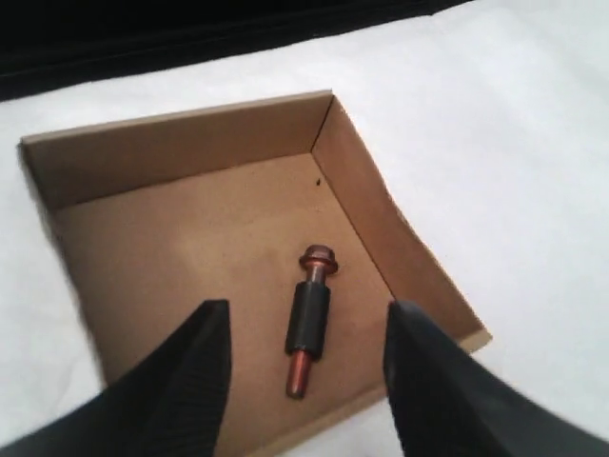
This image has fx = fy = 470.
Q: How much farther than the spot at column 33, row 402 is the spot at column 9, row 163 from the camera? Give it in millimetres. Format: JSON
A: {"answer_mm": 42}
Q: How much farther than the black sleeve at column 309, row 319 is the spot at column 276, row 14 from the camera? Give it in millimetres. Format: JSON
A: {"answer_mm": 109}
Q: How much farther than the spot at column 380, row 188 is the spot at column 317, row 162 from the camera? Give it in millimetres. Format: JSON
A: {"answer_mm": 42}
